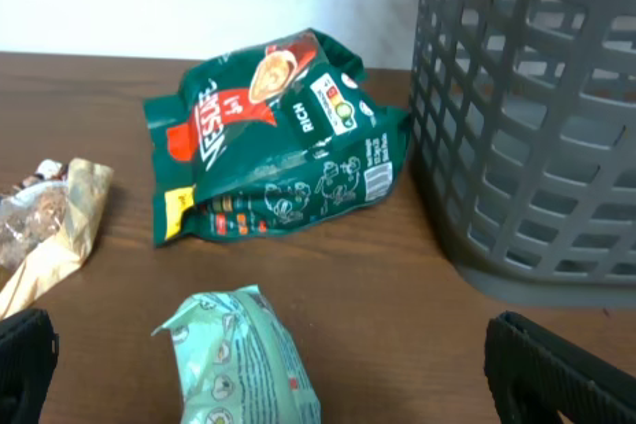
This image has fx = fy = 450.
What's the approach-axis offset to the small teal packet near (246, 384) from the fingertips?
about 69 millimeters
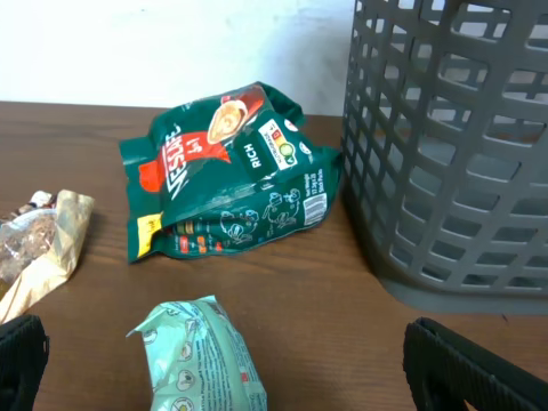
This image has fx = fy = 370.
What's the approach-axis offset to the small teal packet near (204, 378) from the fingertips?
about 69 millimeters
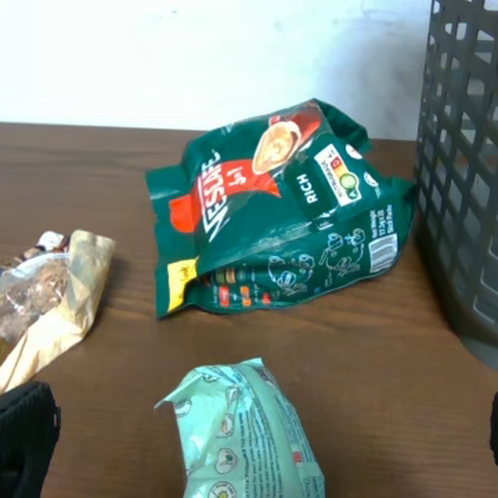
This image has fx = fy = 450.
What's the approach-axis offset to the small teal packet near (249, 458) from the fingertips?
about 69 millimeters
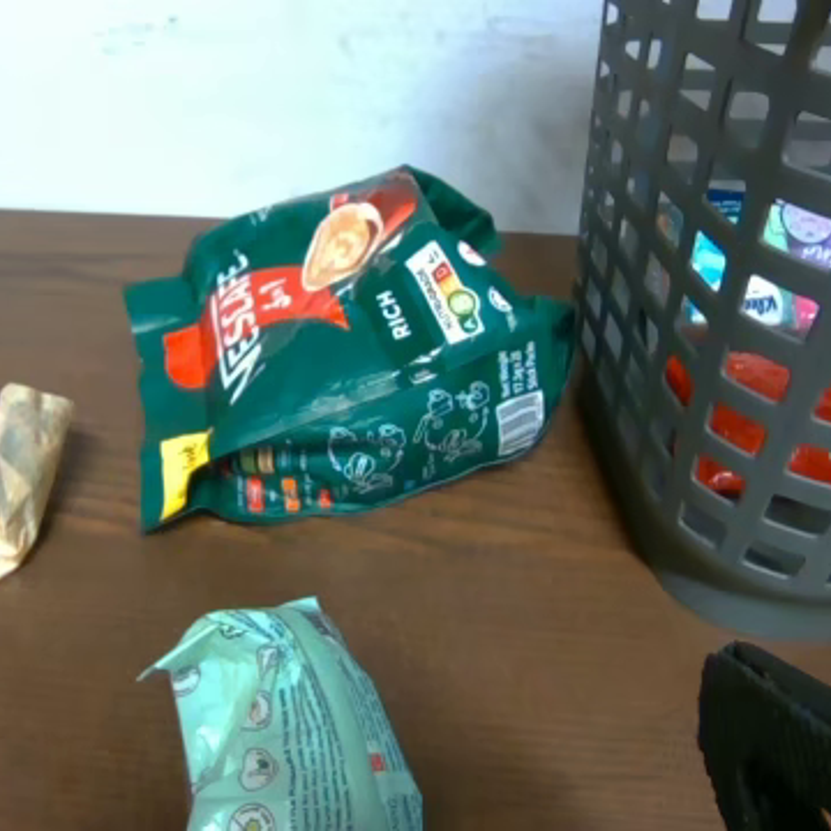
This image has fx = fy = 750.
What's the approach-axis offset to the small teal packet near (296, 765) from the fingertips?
about 69 millimeters
